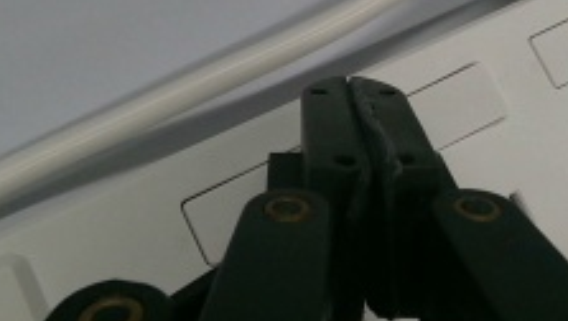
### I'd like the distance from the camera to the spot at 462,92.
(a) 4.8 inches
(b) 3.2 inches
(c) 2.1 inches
(a)

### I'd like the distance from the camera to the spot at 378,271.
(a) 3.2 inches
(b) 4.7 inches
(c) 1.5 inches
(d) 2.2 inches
(a)

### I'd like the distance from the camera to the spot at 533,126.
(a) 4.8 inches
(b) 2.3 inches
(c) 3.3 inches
(a)

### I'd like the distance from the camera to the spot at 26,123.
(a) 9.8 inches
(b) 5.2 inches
(b)

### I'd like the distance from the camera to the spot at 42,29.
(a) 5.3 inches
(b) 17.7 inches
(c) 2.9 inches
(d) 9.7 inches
(a)

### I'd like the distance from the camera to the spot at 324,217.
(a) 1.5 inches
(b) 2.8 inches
(b)

